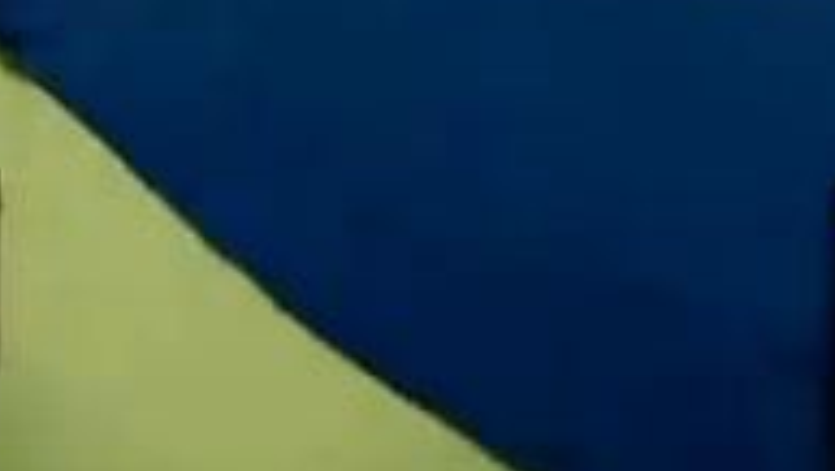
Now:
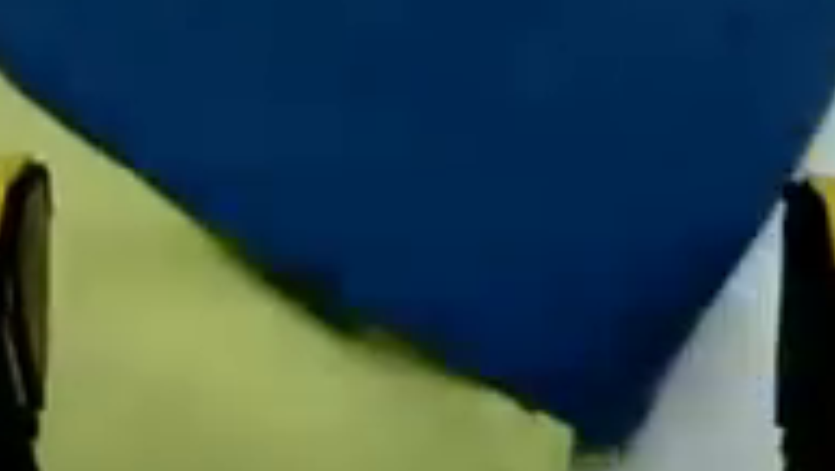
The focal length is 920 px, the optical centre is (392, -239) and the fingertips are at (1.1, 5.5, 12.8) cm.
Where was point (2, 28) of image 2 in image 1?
[227, 217]
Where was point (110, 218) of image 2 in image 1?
[371, 441]
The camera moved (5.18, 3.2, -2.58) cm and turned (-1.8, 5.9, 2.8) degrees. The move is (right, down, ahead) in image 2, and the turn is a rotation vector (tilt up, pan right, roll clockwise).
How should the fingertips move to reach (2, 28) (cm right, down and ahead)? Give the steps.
Same point in image 1: (227, 217)
Lens distortion: too large to triangulate
Estimated depth ≈ 18.9 cm
Right of the camera ≈ -8.8 cm
Down from the camera ≈ 6.0 cm
From the fingertips = (right, down, depth) - fingertips = (-8.8, 6.0, 18.9) - (1.1, 5.5, 12.8) = (-9.9, 0.5, 6.1) cm
Between the fingers? no
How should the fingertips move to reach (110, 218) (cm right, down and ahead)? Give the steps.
Same point in image 1: (371, 441)
Lens distortion: too large to triangulate
Estimated depth ≈ 15.6 cm
Right of the camera ≈ -5.4 cm
Down from the camera ≈ 8.8 cm
From the fingertips = (right, down, depth) - fingertips = (-5.4, 8.8, 15.6) - (1.1, 5.5, 12.8) = (-6.5, 3.3, 2.8) cm
Between the fingers? no
